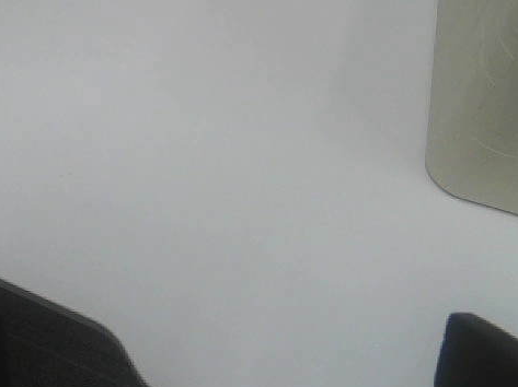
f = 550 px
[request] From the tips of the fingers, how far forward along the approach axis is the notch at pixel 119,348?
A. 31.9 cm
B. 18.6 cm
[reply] B
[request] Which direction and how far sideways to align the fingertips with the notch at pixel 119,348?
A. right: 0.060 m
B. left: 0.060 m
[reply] B
